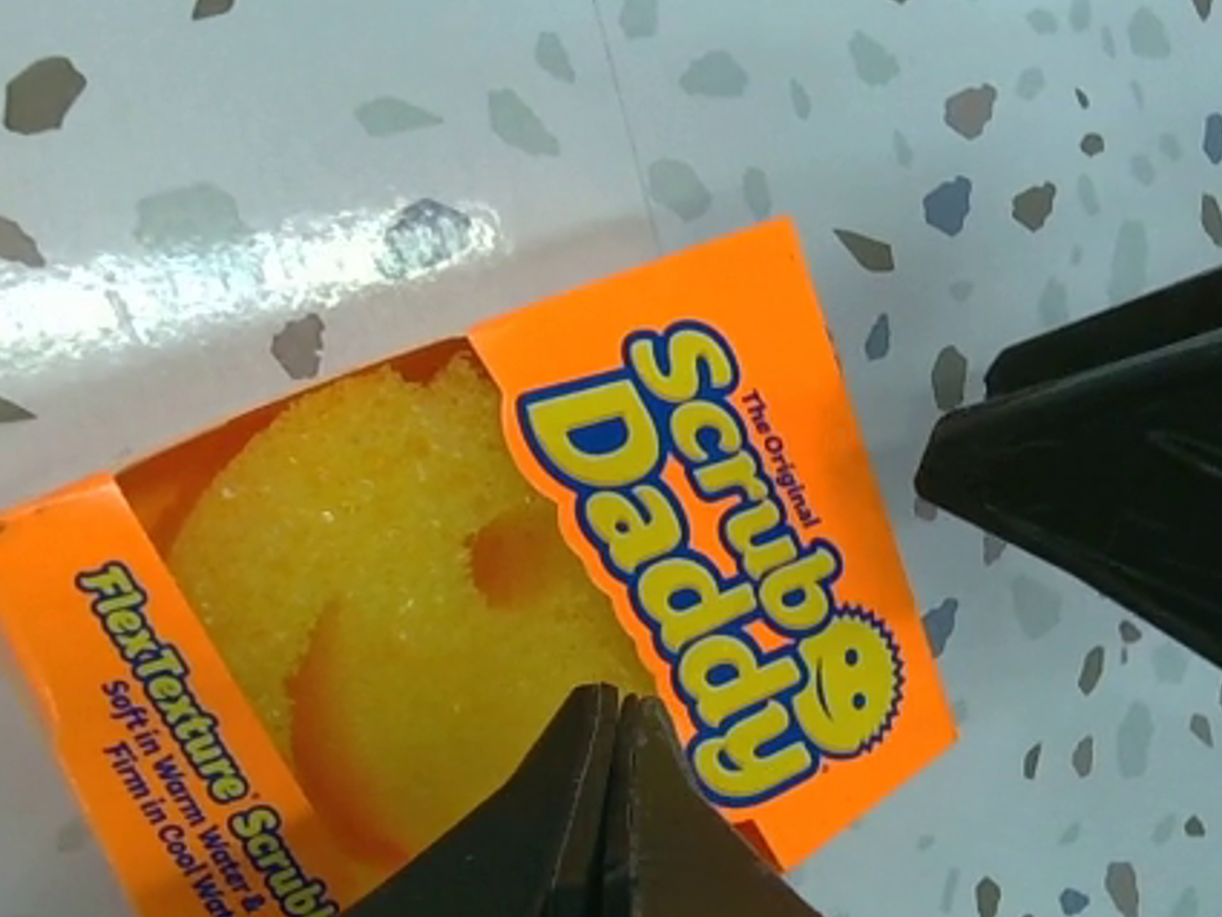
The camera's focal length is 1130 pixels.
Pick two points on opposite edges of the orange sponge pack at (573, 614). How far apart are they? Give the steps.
True size: about 13.0 cm
Opposite edges: (77, 785), (882, 509)
Size in pixels = sqrt((882 - 77)^2 + (785 - 509)^2) = 851 px
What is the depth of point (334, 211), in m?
0.189
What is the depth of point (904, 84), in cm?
26.3
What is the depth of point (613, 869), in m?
0.088
